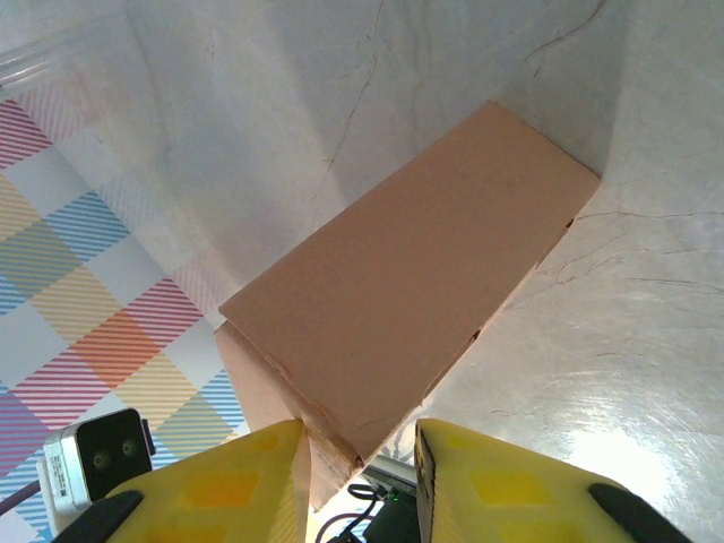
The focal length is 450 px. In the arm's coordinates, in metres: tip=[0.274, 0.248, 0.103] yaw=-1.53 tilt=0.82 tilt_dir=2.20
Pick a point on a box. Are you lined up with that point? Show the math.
Box: pixel (337, 339)
Going straight down, the gripper lands at: (363, 440)
Error right in the image: about -0.012 m
Error up in the image: about 0.019 m
Image right, in the arm's axes = (cos(yaw), sin(yaw)) = (cos(-1.53), sin(-1.53)) = (0.041, -0.999)
Image up, in the arm's axes = (-sin(yaw), cos(yaw)) = (0.999, 0.041)
Move = error right * image right + error up * image up = -0.012 * (0.041, -0.999) + 0.019 * (0.999, 0.041) = (0.018, 0.013) m
Goal = tip + move = (0.274, 0.248) + (0.018, 0.013) = (0.292, 0.261) m
Distance to move = sqrt(0.018^2 + 0.013^2) = 0.022 m
Lined up (within 0.02 m)? 0.022 >= 0.02, so no
